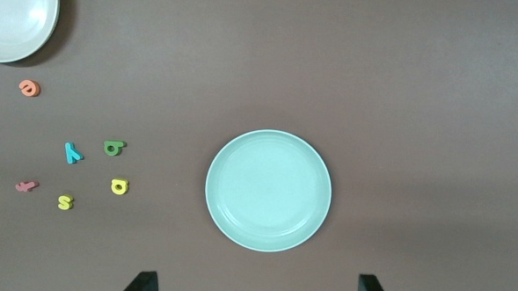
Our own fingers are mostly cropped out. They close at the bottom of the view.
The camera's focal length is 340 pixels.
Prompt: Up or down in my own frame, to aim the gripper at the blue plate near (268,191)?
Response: Down.

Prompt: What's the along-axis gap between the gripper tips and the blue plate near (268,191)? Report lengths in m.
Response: Approximately 0.390 m.

